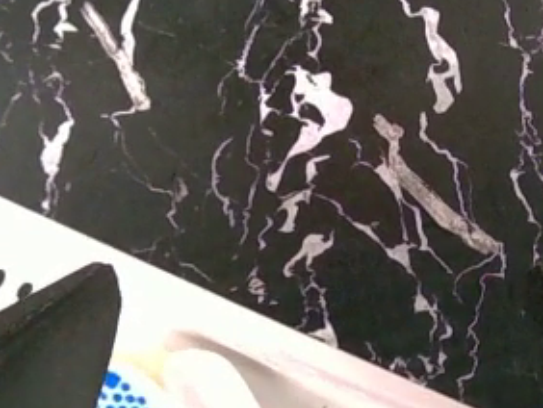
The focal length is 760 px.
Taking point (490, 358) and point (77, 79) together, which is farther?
point (77, 79)

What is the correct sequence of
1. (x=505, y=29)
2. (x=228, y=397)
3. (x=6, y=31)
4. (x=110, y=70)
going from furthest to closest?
(x=6, y=31) → (x=110, y=70) → (x=505, y=29) → (x=228, y=397)

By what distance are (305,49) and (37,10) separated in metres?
0.154

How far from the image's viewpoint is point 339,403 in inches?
10.18

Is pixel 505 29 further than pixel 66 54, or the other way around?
pixel 66 54

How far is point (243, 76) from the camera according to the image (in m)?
0.334

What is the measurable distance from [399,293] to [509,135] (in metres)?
0.073

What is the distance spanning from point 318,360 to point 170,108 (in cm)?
13.6

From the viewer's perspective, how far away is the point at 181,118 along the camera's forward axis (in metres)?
0.336

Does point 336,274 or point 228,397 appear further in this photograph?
point 336,274

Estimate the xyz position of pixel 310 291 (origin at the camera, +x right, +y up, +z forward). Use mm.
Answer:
(15, -33, 283)

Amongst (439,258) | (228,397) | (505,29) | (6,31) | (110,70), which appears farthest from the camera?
(6,31)

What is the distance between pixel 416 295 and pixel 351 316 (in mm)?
25

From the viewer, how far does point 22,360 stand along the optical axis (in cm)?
10.6

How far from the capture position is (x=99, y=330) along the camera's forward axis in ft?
0.460

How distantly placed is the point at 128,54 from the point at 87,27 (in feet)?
0.107

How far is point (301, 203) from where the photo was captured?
299 mm

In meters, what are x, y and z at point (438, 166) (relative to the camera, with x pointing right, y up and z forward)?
(0.064, 0.014, 0.285)

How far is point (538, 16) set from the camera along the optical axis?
11.64 inches

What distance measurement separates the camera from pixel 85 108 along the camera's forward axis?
0.357 m

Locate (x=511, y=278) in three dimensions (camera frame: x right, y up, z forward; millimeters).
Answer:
(84, -26, 259)

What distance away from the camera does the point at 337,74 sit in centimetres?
31.8

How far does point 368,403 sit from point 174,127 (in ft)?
0.488
